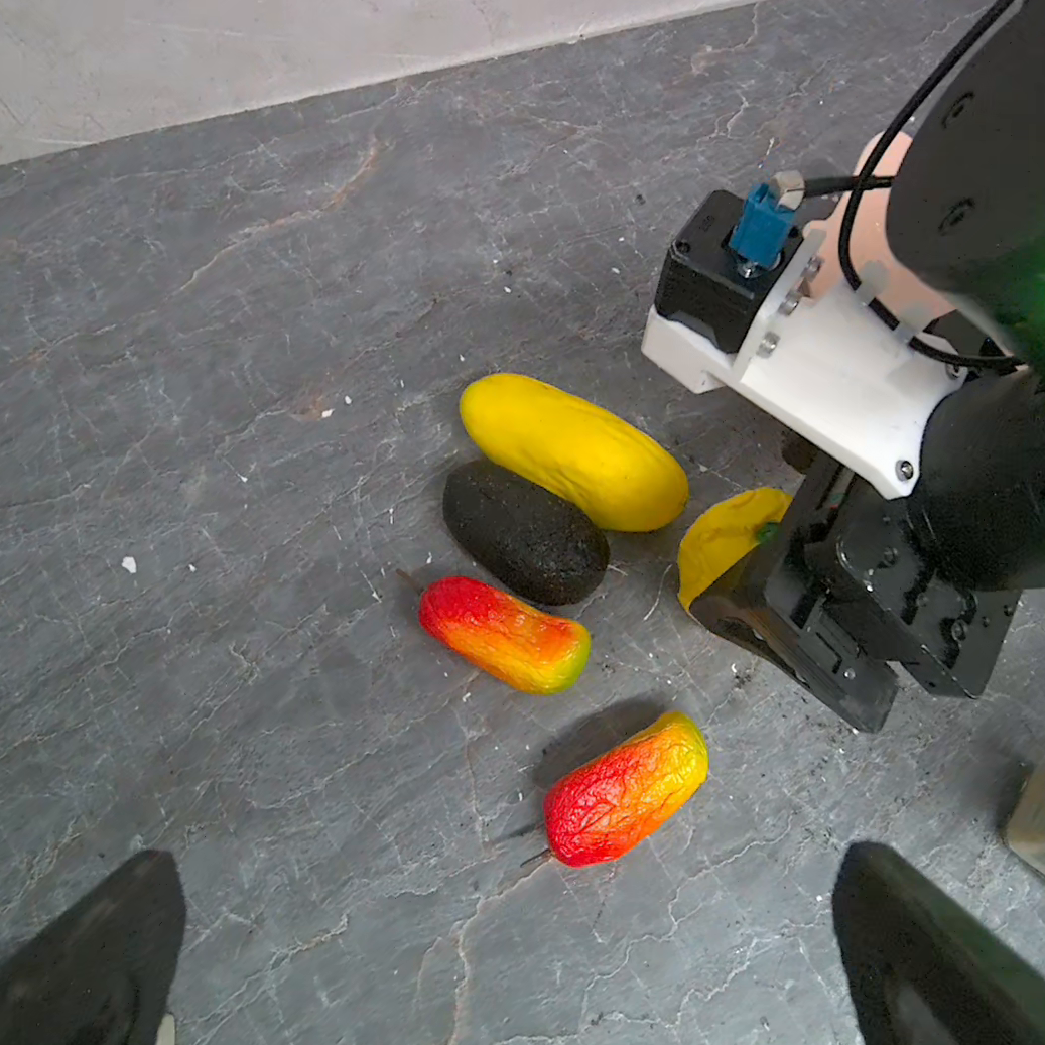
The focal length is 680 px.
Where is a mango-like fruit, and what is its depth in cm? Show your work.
Location: (626, 788)
Endpoints: (549, 844), (706, 745)
Size in pixels = √((706 − 549)² + (844 − 745)²) = 186 px
True size ≈ 7.8 cm
Distance from the camera = focal length × true size / size in pixels = 680 × 7.8 / 186 = 28.5 cm
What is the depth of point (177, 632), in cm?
34.7
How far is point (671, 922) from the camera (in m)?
0.292
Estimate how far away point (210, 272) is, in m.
0.451
